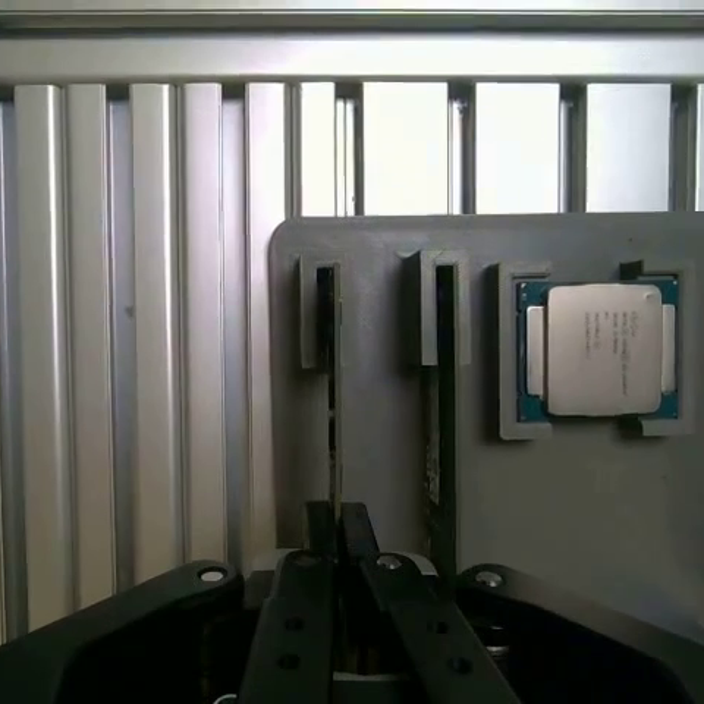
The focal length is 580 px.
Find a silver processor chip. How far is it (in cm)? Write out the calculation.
Pixel: (603, 365)
Edge pixels: (606, 285), (606, 415)
Size in the image = 415 - 285 = 130 px
True size ≈ 4.2 cm
Depth = focal length × true size / size in the image = 580 × 4.2 / 130 = 18.7 cm
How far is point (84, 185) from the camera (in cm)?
20.2
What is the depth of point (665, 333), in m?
0.184
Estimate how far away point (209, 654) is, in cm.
10.0
